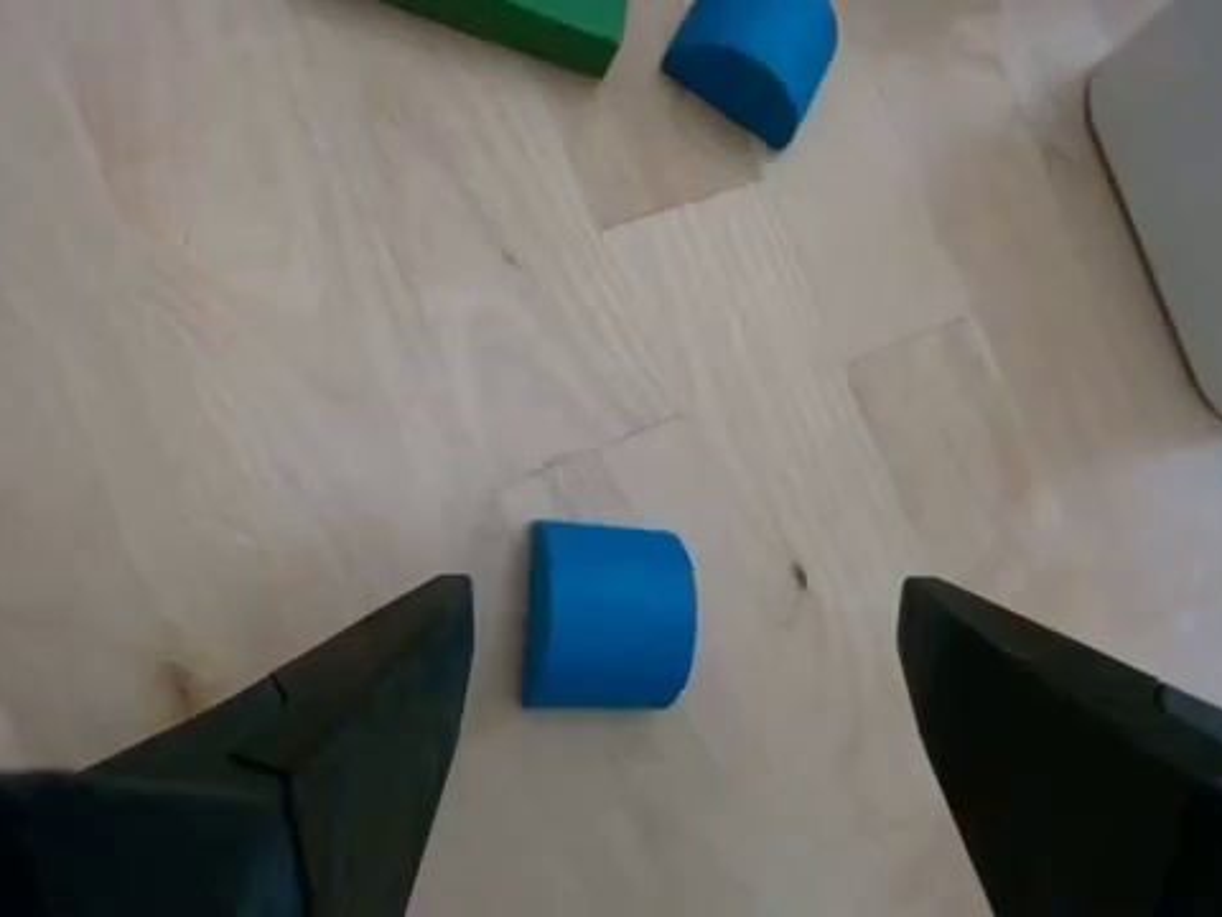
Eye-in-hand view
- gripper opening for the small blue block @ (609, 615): 3 centimeters
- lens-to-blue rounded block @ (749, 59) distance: 19 centimeters
